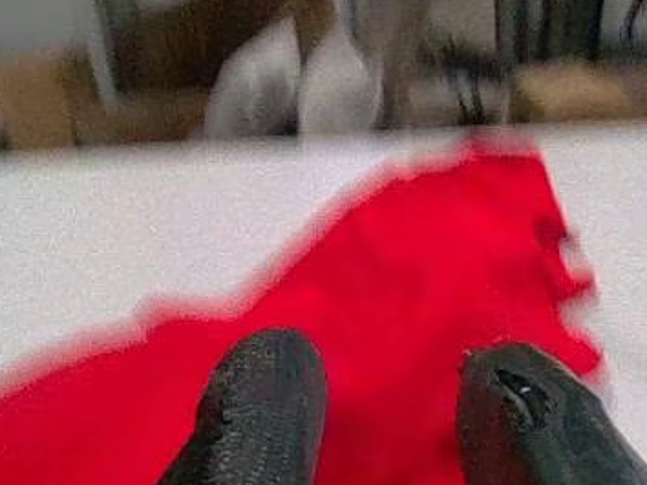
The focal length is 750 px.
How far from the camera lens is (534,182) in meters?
0.55

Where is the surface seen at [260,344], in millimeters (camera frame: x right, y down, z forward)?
(-7, 12, 87)

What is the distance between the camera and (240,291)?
502mm

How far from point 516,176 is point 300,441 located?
1.661 feet

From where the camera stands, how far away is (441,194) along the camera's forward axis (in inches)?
20.24

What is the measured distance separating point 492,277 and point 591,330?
0.08 meters

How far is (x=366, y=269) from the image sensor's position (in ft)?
1.38

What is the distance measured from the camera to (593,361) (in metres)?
0.37

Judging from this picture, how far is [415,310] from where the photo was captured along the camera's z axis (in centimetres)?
36.0

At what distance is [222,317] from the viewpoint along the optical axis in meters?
0.39

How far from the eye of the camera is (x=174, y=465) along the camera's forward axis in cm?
6.8

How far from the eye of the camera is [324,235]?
1.556 feet

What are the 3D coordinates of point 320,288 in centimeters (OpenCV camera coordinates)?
(-0.1, 2.6, 40.9)

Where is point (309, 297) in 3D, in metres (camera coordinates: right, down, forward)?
(-0.007, 0.030, 0.399)
